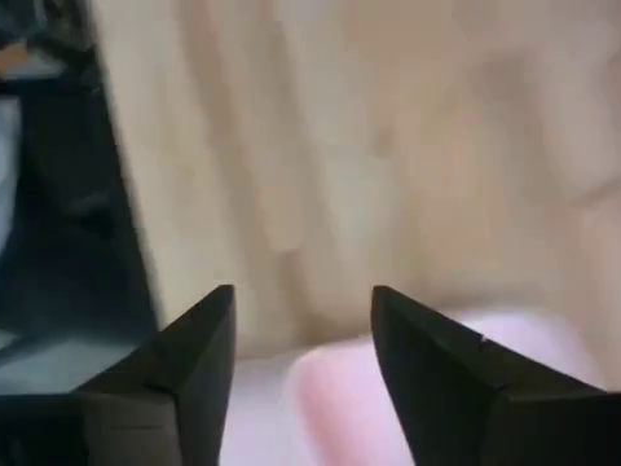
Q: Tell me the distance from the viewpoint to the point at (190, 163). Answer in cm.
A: Roughly 29.2 centimeters.
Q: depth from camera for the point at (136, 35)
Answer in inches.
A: Roughly 11.8 inches.
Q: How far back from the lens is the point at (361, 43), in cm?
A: Roughly 26.8 centimeters.
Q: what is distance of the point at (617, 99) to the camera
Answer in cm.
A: Roughly 24.1 centimeters.
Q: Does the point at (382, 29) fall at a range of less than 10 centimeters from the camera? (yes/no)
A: No.
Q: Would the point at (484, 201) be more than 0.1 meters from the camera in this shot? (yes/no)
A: Yes.
